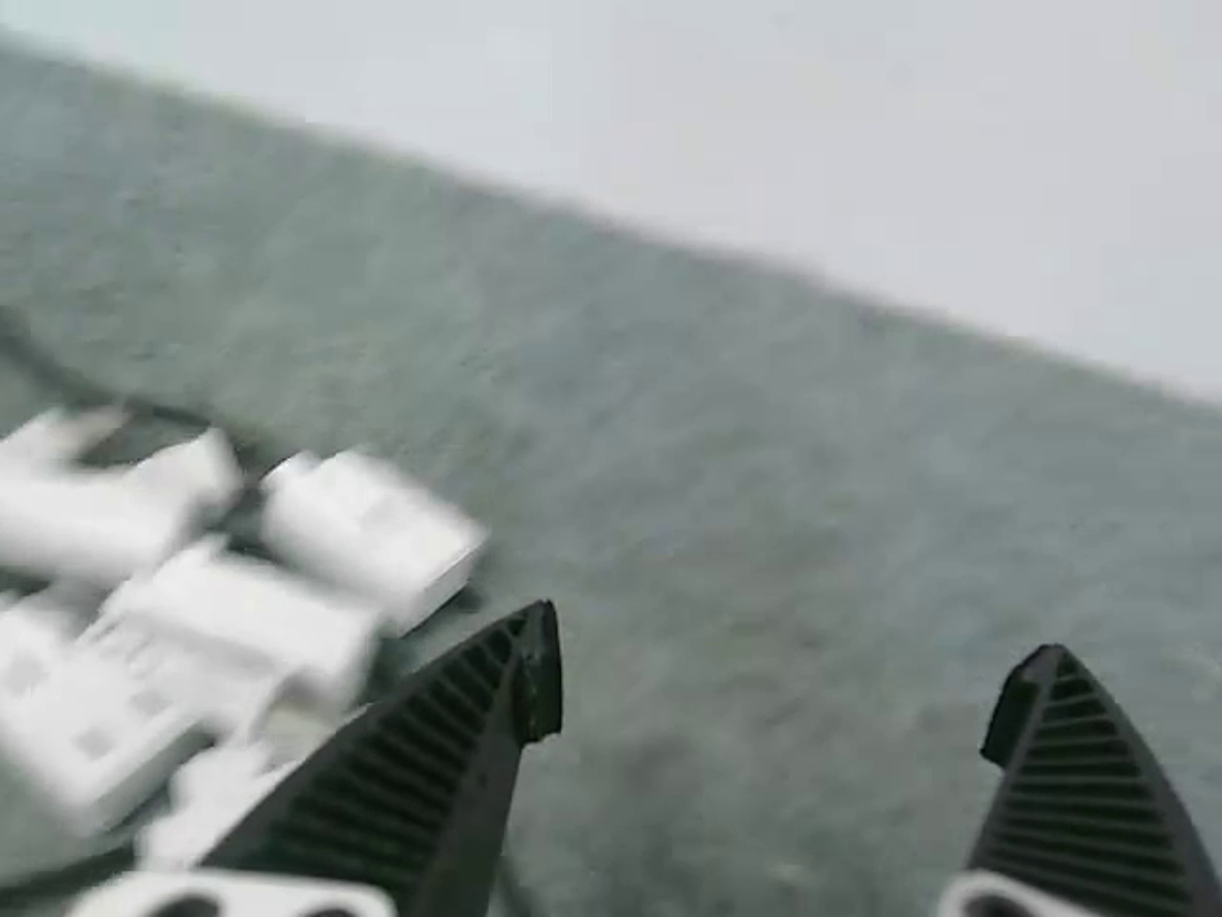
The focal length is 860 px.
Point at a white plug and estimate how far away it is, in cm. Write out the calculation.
Position in the image: (346, 516)
Edge pixels: (273, 470), (456, 590)
Span in the image = √((456 − 273)² + (590 − 470)²) = 219 px
Physical span ≈ 5.5 cm
Distance = focal length × physical span ÷ span in the image = 860 × 5.5 ÷ 219 = 21.6 cm
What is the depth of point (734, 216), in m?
0.40
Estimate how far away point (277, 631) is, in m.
0.18
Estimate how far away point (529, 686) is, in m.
0.11
